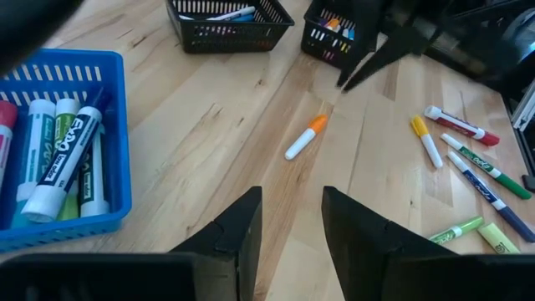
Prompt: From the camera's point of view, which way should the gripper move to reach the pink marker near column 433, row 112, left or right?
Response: right

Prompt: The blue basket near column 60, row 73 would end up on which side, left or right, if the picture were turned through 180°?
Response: right

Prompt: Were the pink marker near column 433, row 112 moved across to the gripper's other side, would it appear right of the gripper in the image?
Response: no

